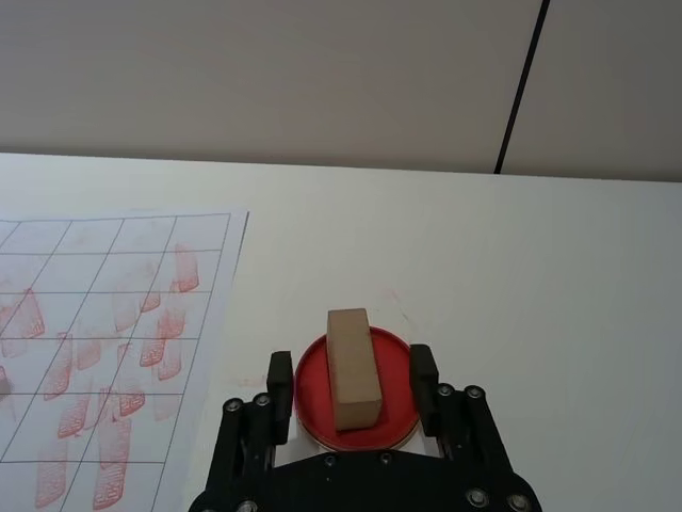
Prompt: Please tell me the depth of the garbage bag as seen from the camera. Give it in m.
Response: not in frame

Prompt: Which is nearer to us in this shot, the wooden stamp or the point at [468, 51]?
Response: the wooden stamp

